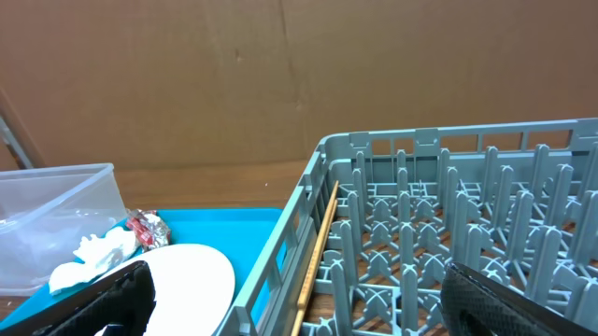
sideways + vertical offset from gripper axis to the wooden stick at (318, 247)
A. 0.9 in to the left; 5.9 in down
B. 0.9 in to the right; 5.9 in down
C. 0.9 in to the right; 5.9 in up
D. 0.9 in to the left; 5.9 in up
B.

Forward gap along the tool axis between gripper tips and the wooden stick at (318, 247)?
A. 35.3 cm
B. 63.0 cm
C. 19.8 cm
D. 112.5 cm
C.

